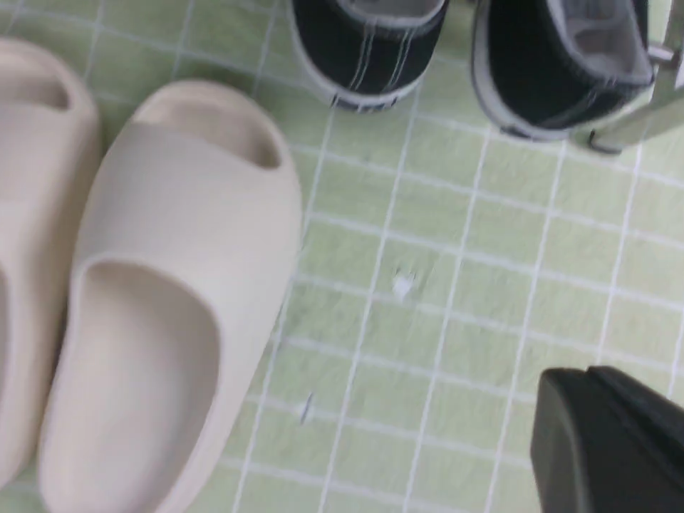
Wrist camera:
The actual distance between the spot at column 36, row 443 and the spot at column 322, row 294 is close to eighteen centimetres.
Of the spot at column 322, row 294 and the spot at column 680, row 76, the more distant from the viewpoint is the spot at column 322, row 294.
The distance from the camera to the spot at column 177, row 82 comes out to thirty-six centimetres.
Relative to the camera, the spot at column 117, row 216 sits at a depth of twenty-nine centimetres.
